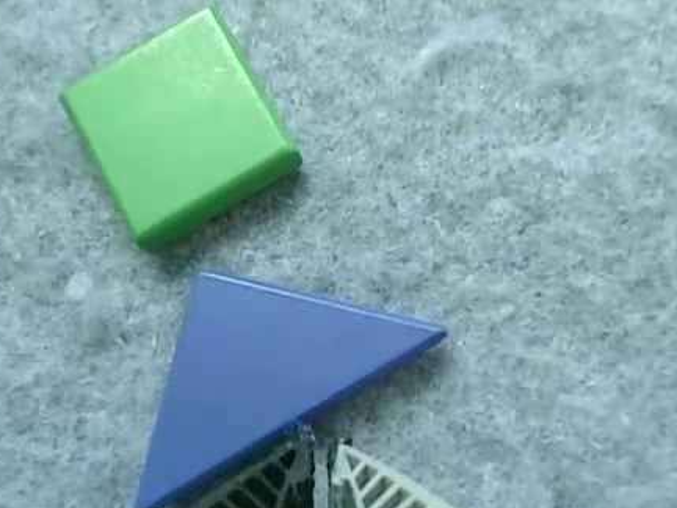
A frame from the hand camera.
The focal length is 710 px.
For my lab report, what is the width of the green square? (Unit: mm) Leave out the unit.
35
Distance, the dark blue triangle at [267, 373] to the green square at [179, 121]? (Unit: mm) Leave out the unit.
51
